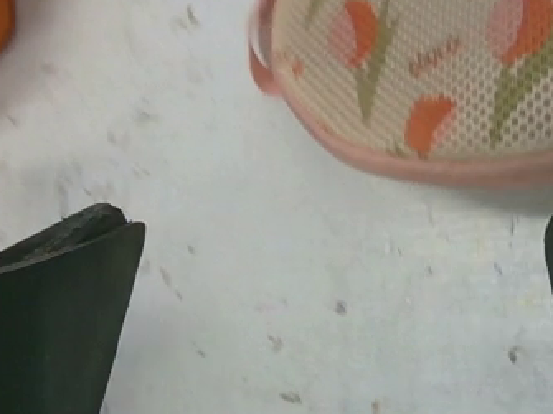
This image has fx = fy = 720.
- the surface at (535, 338)–the surface at (378, 348) distance: 2.6 inches.
- the surface at (408, 169)–the surface at (43, 68) distance: 12.4 inches.
- the surface at (410, 253)–the surface at (10, 254) distance: 7.7 inches.
- the surface at (378, 348) depth value: 11.5 inches.
- the surface at (137, 134) or the surface at (10, 254) nearer camera: The surface at (10, 254).
- the surface at (408, 169) depth estimate: 9.4 inches.
